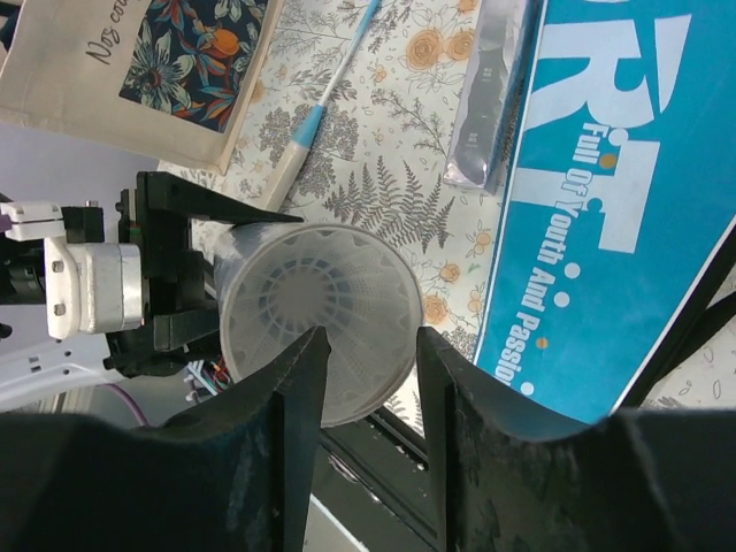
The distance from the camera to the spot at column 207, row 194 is 29.0 cm.
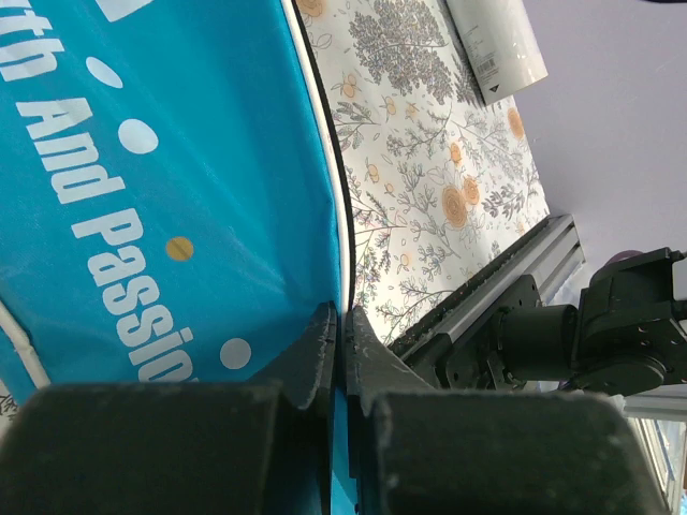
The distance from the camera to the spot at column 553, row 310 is 34.1 cm.
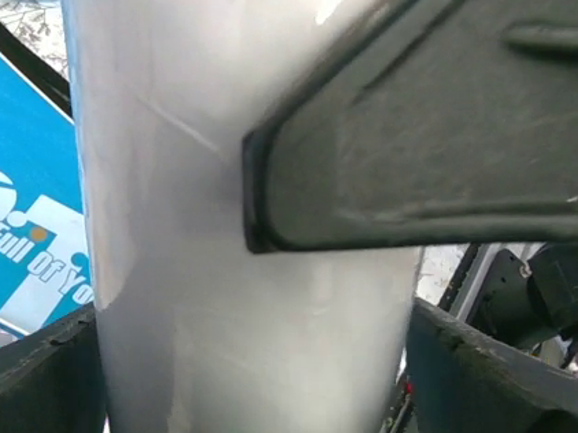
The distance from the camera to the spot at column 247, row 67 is 6.8 cm.
